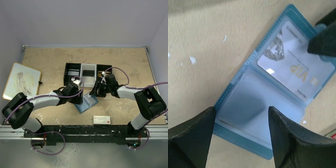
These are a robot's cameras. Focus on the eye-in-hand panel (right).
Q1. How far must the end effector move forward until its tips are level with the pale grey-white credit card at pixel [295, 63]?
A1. The forward distance from the fingertips along the approach axis to the pale grey-white credit card at pixel [295, 63] is 1.7 in.

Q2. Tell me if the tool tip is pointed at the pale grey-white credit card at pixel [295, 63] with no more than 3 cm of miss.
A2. No

